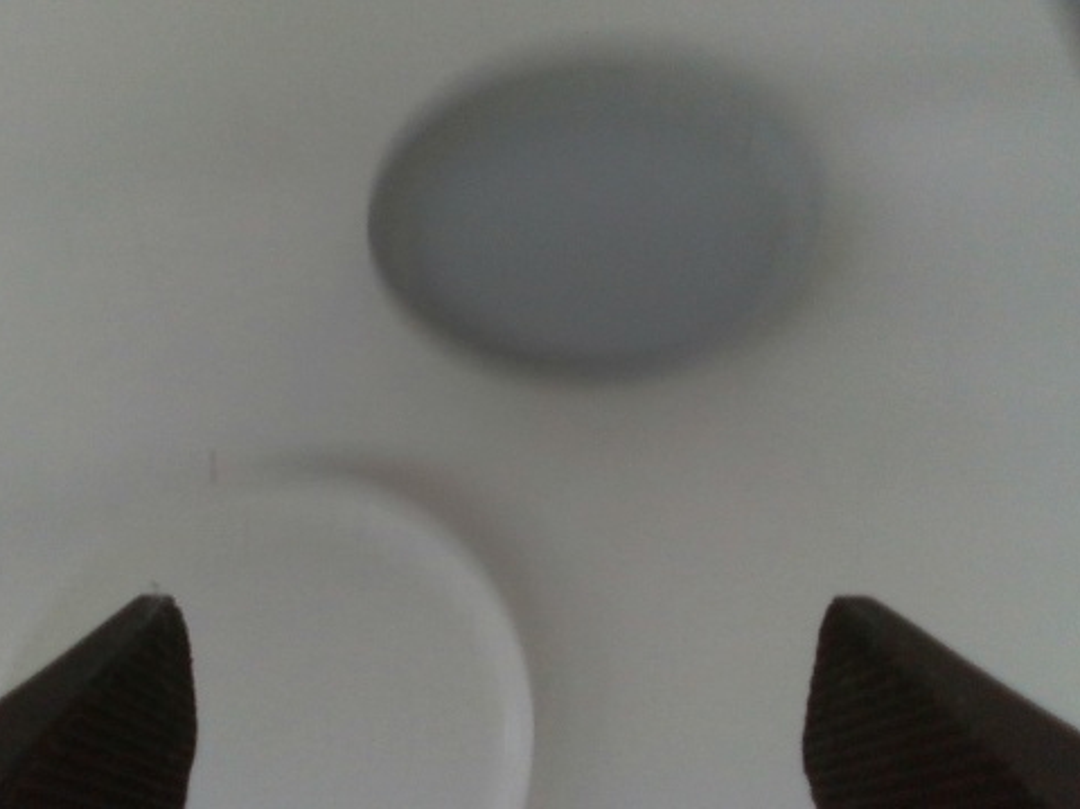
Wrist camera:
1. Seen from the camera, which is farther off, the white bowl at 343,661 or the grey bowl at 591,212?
The more distant is the grey bowl.
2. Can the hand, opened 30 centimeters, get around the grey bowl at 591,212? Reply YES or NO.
YES.
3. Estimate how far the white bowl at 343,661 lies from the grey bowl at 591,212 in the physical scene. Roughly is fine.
They're about 22 centimeters apart.
